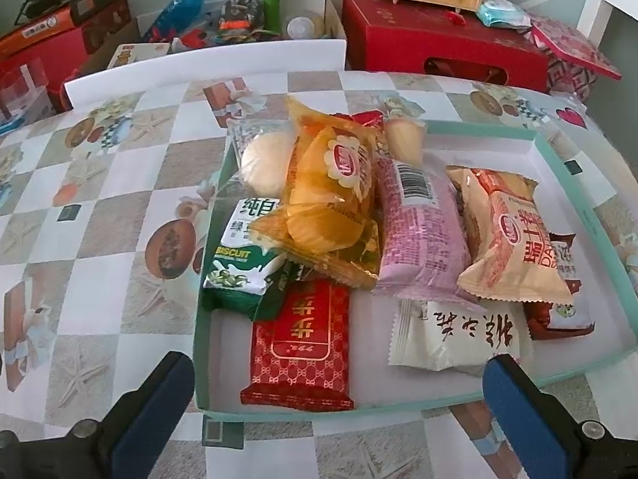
[request] Looking at a see-through print of this image from the printed side, is the beige pack at pixel (510, 238) to the left or right of the green biscuit pack at pixel (240, 268)?
[reply] right
[request] Suppose the frame were flipped horizontally; would the blue bottle at pixel (183, 4) then be rightward of the white pack at pixel (453, 334)?
[reply] yes
[request] After flipping this image so left swaps with right, is the beige pack at pixel (510, 238) on the right or left?
[reply] left
[request] Which wording, closer to or farther from, turns 'the white pack at pixel (453, 334) is ___ the lens than the blue bottle at pixel (183, 4)' into a correct statement?
[reply] closer to
[request] Swinging the camera to the left, is the pink pack at pixel (419, 233) lost from view later or earlier than the middle of the current shot?
[reply] earlier
